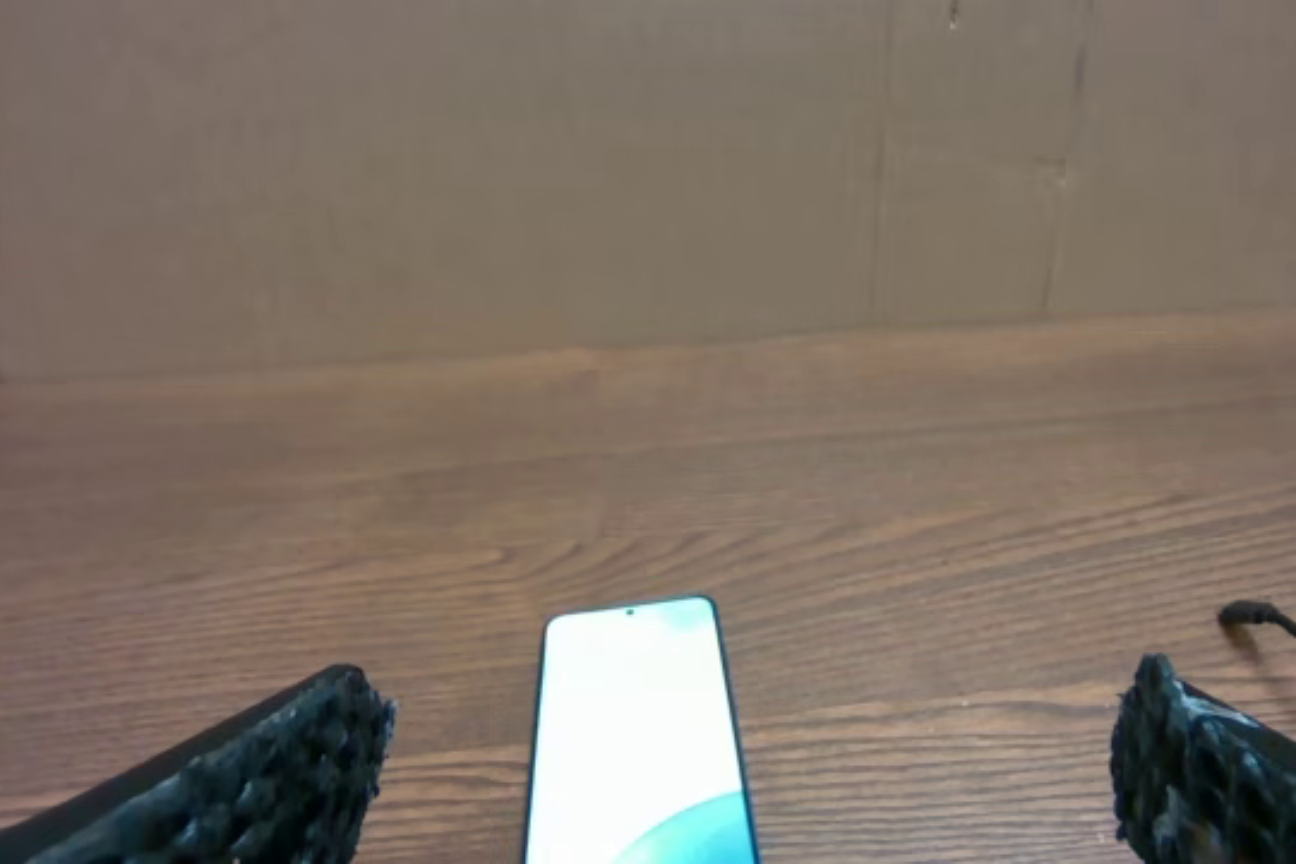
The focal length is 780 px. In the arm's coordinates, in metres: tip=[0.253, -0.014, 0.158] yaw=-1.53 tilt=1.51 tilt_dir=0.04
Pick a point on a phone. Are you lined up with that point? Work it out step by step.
Phone: at (639, 788)
Going straight down, the gripper lands: below the picture
Gap right in the picture ≈ -0.043 m
Gap up in the picture ≈ 0.109 m
Picture right, in the arm's axes = (cos(yaw), sin(yaw)) = (cos(-1.53), sin(-1.53)) = (0.041, -0.999)
Picture up, in the arm's axes = (-sin(yaw), cos(yaw)) = (0.999, 0.041)
Move = gap right · picture right + gap up · picture up = -0.043 · (0.041, -0.999) + 0.109 · (0.999, 0.041) = (0.107, 0.047) m
Target = tip + move = (0.253, -0.014) + (0.107, 0.047) = (0.360, 0.033) m
Distance to move = √(0.107² + 0.047²) = 0.117 m
Lined up (within 0.02 m)? 0.117 ≥ 0.02, so no
